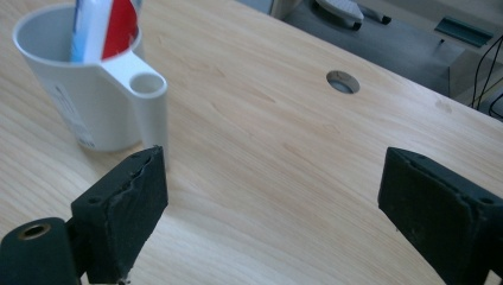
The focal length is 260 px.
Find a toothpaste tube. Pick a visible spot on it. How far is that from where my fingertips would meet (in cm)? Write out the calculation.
Where the fingertips would meet: at (271, 157), depth ≈ 11.2 cm
Toothpaste tube: at (106, 23), depth ≈ 17.4 cm
Forward = object depth - fingertip depth = 17.4 - 11.2 = 6.2 cm
Right of the fingertips ≈ -10.7 cm
Down from the fingertips ≈ -8.7 cm
Total distance = √(forward² + right² + down²) = √(6.2² + (-10.7)² + (-8.7)²) = 15.1 cm
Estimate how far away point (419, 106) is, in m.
0.365
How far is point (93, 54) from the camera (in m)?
0.181
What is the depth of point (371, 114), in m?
0.332
